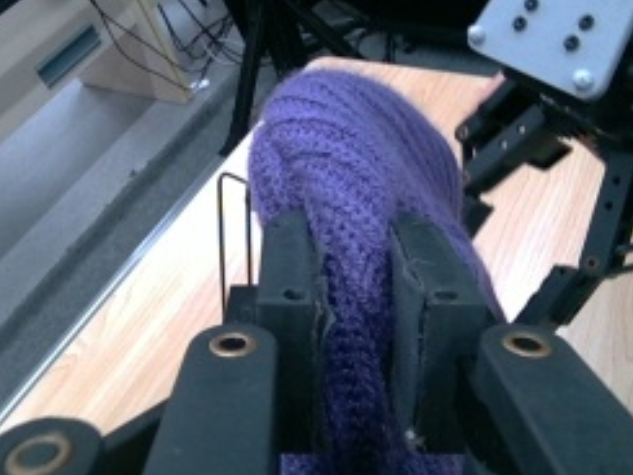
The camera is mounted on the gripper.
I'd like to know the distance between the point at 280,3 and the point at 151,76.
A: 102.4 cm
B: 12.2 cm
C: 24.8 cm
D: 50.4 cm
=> D: 50.4 cm
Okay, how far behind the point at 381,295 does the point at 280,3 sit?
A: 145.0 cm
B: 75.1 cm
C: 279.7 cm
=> A: 145.0 cm
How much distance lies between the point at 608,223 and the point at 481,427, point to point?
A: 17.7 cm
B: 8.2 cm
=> A: 17.7 cm
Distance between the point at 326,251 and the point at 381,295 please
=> 1.2 cm.
